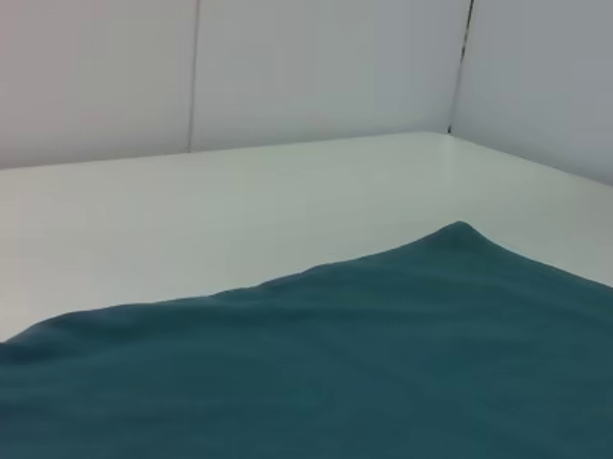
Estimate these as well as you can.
Q1. How far off is the spot at pixel x=467, y=240 from whoever took this picture? [millimeters] Number only.
A1. 744

Q2. Need the closer of the spot at pixel x=5, y=232 and the spot at pixel x=610, y=91 to the camera.
A2. spot at pixel x=5, y=232

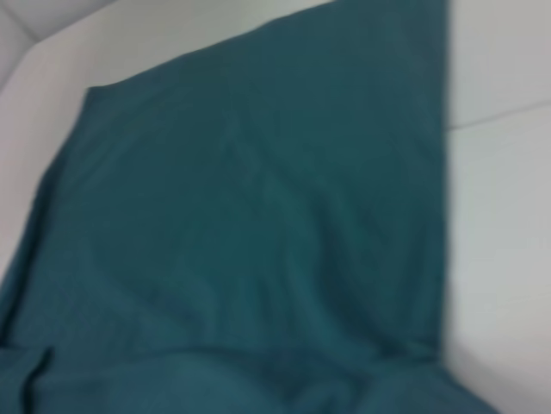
Q3. How far off is the spot at pixel x=302, y=17 from whoever took this picture? [millimeters] Number only.
A3. 626

Q4. Need the closer of the spot at pixel x=449, y=284 and the spot at pixel x=509, y=384 to the camera.
A4. spot at pixel x=509, y=384

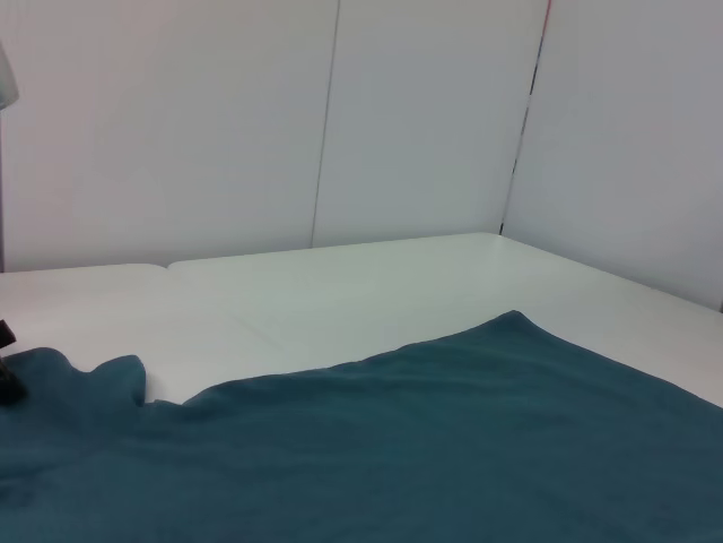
Q5. How far off is the spot at pixel x=645, y=313 from whoever took this picture? [millimeters] Number only.
A5. 860

Q6. Need the closer of the spot at pixel x=348, y=255 and the spot at pixel x=314, y=480 to the camera.
A6. spot at pixel x=314, y=480

